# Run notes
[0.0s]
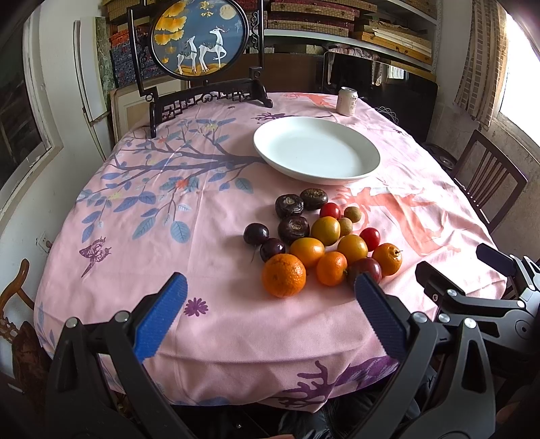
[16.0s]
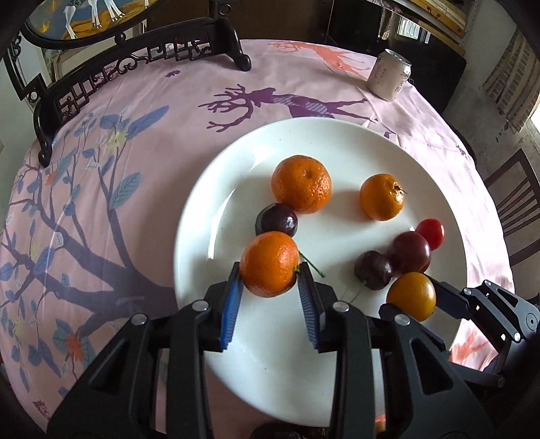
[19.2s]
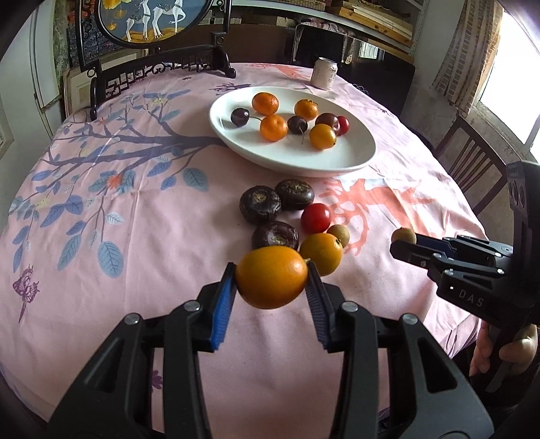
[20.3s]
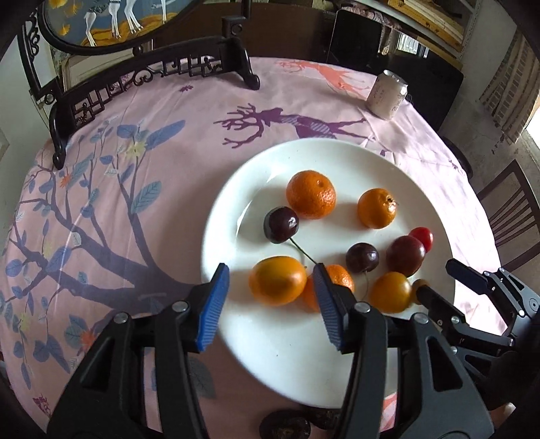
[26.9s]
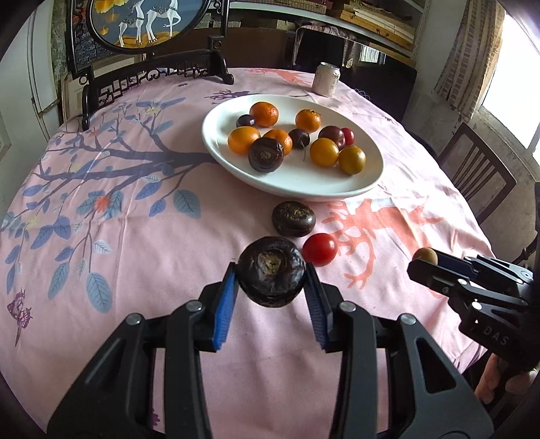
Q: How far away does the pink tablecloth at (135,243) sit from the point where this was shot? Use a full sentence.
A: The range from the camera to the pink tablecloth at (135,243) is 166 millimetres.
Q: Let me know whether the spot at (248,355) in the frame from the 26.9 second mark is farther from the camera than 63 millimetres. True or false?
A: true
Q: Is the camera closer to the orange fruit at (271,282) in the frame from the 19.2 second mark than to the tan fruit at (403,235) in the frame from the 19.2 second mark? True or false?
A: true
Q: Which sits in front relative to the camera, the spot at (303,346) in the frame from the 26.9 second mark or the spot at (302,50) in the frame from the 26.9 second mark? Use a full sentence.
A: Checking the spot at (303,346) in the frame from the 26.9 second mark against the spot at (302,50) in the frame from the 26.9 second mark, the one with less depth is the spot at (303,346) in the frame from the 26.9 second mark.
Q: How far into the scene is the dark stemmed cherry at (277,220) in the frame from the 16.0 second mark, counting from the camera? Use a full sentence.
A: The dark stemmed cherry at (277,220) in the frame from the 16.0 second mark lies at roughly 137 millimetres from the camera.
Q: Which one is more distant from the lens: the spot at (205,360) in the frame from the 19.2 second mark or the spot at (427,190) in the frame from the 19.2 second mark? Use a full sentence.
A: Between the spot at (205,360) in the frame from the 19.2 second mark and the spot at (427,190) in the frame from the 19.2 second mark, the one lying at greater depth is the spot at (427,190) in the frame from the 19.2 second mark.
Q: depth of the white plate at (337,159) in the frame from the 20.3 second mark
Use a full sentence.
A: As far as I can tell, the white plate at (337,159) in the frame from the 20.3 second mark is 219 millimetres from the camera.
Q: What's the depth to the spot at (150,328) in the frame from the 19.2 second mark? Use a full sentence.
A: Along the camera's viewing axis, the spot at (150,328) in the frame from the 19.2 second mark is 63 millimetres out.
